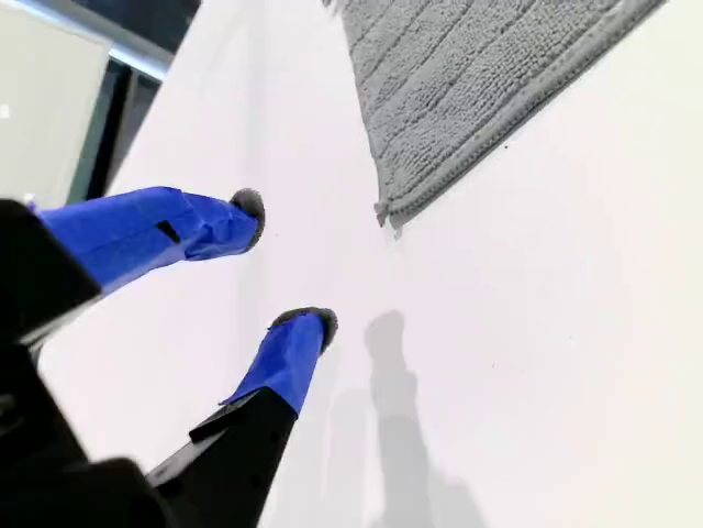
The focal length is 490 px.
Which object has the greater depth, pixel (321,102) or pixel (425,295)? -> Pixel (321,102)
I'm trying to tell which is farther from the camera, pixel (670,369) or pixel (462,265). -> Pixel (462,265)
Give me the range from the camera to pixel (320,95). I need it in mm. A rough figure will do. -> 240 mm
camera-to-pixel (19,26) minus camera-to-pixel (421,217) (mm)? A rough figure will do. -> 1293 mm
Work out how far pixel (321,102) is from pixel (462,265). I need it in mm. A rough figure will do. -> 132 mm
how far apart pixel (421,217) and pixel (320,95)
I need it in mm. A rough figure will do. -> 110 mm
